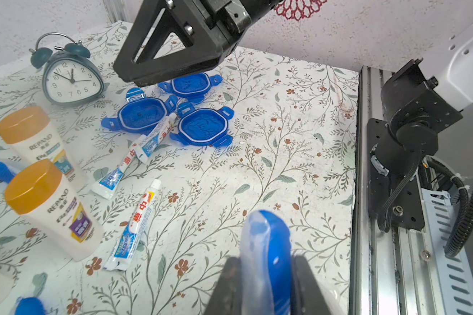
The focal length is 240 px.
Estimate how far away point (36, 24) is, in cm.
54.8
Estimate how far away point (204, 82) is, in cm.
52.4
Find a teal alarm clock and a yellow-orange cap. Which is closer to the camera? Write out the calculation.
Teal alarm clock: pixel (71, 78), depth ≈ 41.1 cm
Yellow-orange cap: pixel (33, 185), depth ≈ 19.9 cm
Comparison: 19.9 < 41.1
Answer: yellow-orange cap
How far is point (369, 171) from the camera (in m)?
0.37
